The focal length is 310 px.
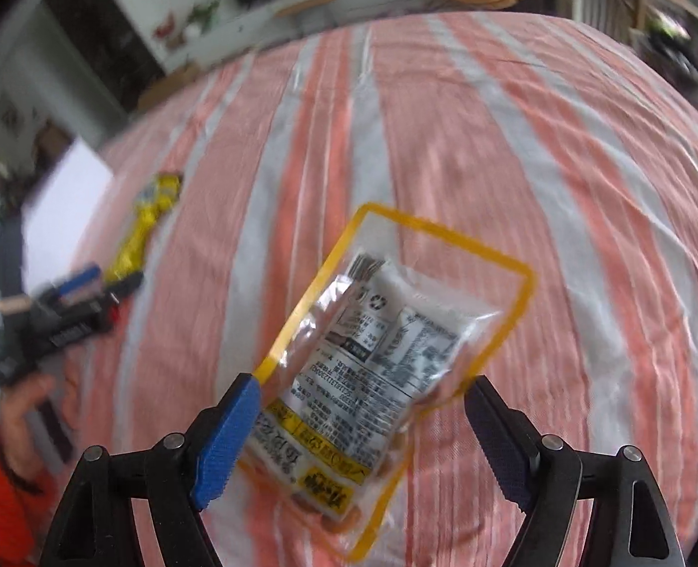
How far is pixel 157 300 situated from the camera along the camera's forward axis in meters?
0.200

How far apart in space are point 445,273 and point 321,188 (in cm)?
10.0

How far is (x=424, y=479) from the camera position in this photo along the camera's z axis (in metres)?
0.104

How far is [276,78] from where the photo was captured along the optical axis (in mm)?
313

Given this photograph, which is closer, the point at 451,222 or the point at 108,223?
the point at 451,222

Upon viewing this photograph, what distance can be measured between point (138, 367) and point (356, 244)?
0.174m

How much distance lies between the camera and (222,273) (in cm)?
18.9

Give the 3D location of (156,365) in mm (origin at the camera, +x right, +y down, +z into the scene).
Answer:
(-130, 53, 173)

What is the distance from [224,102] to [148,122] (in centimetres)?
26.7

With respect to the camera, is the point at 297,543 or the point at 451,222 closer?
the point at 297,543

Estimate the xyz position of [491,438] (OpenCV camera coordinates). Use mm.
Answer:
(43, 47, 78)

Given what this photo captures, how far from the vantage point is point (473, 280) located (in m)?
0.135

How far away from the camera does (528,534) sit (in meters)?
0.038

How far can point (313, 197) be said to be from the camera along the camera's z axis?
192 mm

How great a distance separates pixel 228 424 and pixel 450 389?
3.36 inches

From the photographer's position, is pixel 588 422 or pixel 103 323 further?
pixel 103 323

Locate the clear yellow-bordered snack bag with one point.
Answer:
[389, 360]

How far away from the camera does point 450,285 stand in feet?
0.449
